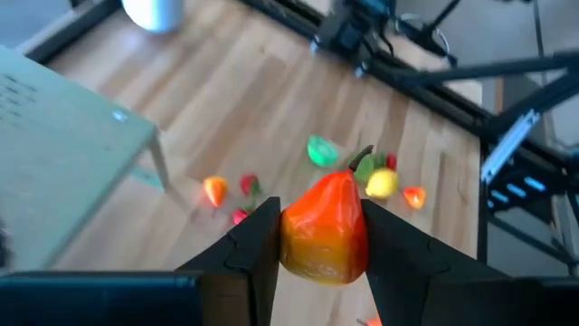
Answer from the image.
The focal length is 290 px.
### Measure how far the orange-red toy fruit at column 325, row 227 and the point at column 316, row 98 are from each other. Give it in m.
Roughly 0.472 m.

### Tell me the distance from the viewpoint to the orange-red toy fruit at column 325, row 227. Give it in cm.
The camera is 8.5 cm from the orange-red toy fruit at column 325, row 227.

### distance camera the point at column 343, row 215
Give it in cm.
Approximately 8.7 cm.

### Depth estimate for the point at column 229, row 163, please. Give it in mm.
It's 427 mm away.

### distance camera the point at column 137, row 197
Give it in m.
0.368 m from the camera.

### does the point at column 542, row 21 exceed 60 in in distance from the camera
yes

